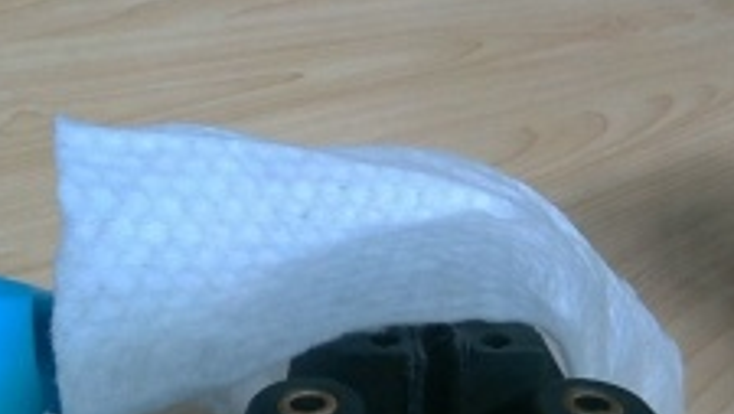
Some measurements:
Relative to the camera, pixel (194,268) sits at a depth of 9.1 cm.
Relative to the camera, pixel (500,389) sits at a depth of 7.8 cm.
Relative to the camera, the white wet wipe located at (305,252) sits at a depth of 9.4 cm.
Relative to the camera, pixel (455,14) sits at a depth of 35.4 cm.
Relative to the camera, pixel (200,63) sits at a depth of 27.3 cm.
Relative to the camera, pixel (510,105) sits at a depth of 30.1 cm.
